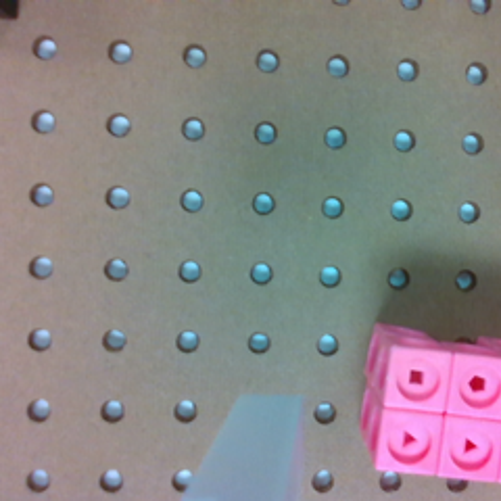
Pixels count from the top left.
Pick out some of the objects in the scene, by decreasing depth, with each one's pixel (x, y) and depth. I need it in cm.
1. pink plastic block: [383, 335], 21.8 cm
2. pink plastic block: [401, 441], 20.0 cm

